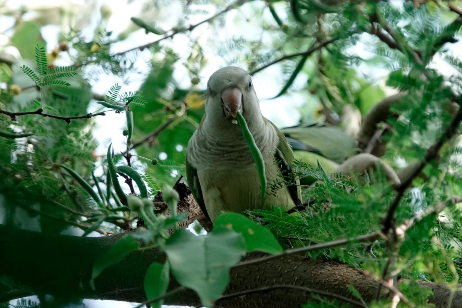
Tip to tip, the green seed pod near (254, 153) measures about 9 centimetres.
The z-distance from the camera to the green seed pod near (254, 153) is 67 centimetres.
